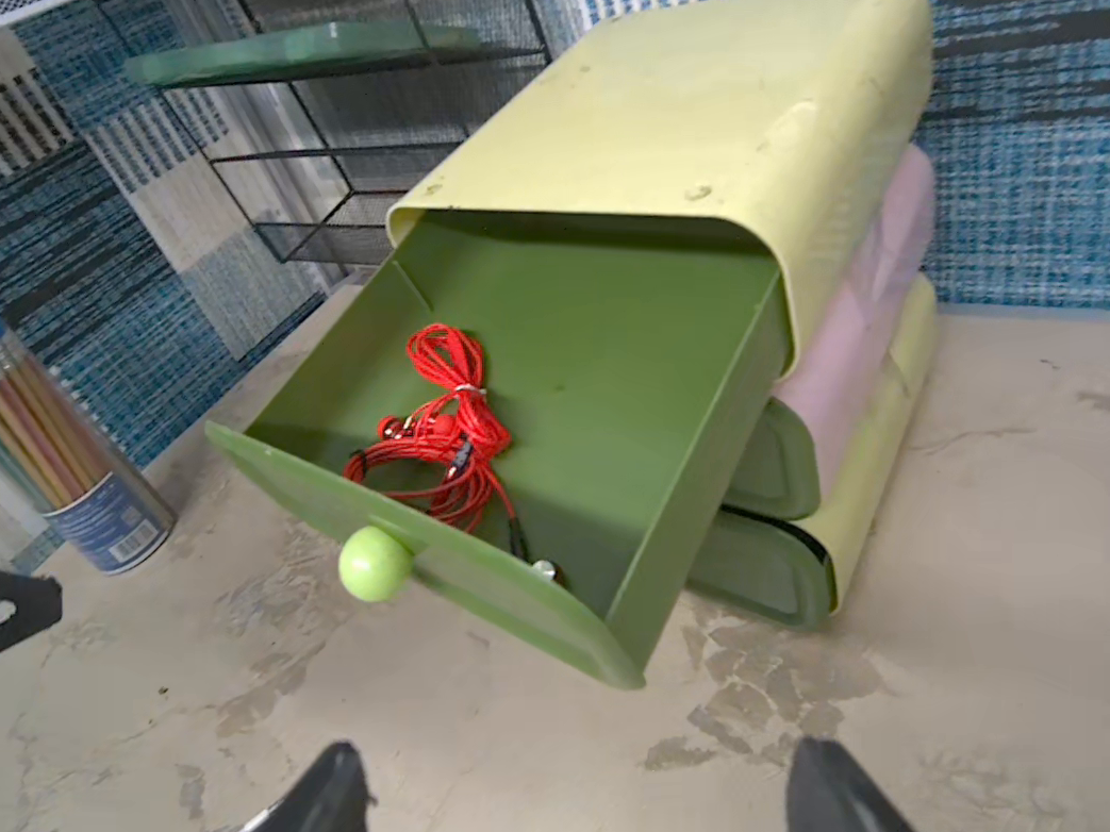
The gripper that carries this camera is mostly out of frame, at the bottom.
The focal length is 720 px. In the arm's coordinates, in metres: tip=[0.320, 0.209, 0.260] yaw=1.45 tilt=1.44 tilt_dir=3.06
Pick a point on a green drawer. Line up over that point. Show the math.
Green drawer: at (631, 328)
Spot straight below the gripper: below the picture
Offset right in the picture ≈ 0.001 m
Offset up in the picture ≈ 0.236 m
Picture right, in the arm's axes = (cos(yaw), sin(yaw)) = (cos(1.45), sin(1.45)) = (0.121, 0.993)
Picture up, in the arm's axes = (-sin(yaw), cos(yaw)) = (-0.993, 0.121)
Move = offset right · picture right + offset up · picture up = 0.001 · (0.121, 0.993) + 0.236 · (-0.993, 0.121) = (-0.234, 0.030) m
Target = tip + move = (0.320, 0.209) + (-0.234, 0.030) = (0.086, 0.239) m
Length of the move = √((-0.234)² + 0.030²) = 0.236 m
Lined up before the move (within 0.02 m)? 0.236 ≥ 0.02, so no
